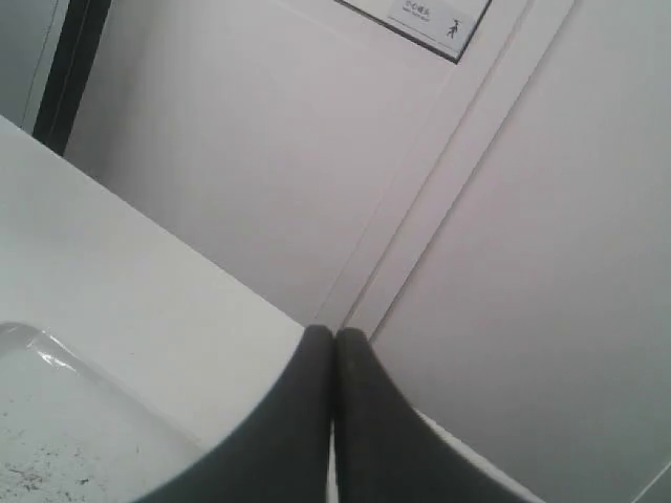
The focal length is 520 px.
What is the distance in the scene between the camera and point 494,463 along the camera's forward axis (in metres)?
1.03

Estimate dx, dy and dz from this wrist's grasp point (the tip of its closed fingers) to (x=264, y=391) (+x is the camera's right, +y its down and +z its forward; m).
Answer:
(-0.066, 0.124, 0.380)

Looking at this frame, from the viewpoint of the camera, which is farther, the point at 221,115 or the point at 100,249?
the point at 221,115

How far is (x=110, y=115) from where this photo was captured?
126.9cm

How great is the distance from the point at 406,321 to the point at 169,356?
0.66 metres

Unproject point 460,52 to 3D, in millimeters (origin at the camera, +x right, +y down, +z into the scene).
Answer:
(232, -325, 952)

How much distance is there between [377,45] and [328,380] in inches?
39.11

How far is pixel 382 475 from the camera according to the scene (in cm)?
6.4

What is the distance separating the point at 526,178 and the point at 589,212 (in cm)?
11.9

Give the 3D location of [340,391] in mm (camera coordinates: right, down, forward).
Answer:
(1, 30, 95)

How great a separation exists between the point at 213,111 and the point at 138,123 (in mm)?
212

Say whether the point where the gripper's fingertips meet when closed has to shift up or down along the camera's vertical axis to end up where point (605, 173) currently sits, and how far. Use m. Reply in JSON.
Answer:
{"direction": "up", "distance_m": 0.129}

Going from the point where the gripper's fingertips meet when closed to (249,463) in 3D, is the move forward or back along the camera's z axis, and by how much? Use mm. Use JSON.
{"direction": "back", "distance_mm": 55}

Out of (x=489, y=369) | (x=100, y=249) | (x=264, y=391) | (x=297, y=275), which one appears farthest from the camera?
(x=297, y=275)

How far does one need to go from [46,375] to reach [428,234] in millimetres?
752

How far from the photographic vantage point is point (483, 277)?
0.99 m

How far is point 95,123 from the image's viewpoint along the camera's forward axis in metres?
1.29

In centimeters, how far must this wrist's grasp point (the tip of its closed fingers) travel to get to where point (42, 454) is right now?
30.9

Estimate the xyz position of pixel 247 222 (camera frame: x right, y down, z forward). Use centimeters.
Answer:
(-19.5, -1.7, 116.8)

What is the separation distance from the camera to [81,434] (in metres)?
0.36

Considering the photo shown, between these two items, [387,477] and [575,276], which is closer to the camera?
[387,477]

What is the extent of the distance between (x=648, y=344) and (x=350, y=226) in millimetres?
573

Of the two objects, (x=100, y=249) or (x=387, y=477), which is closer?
(x=387, y=477)

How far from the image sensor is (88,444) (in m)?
0.36

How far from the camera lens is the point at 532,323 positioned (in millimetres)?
966

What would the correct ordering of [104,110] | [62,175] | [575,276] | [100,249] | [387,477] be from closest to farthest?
1. [387,477]
2. [100,249]
3. [62,175]
4. [575,276]
5. [104,110]

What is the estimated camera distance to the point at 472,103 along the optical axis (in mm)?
959
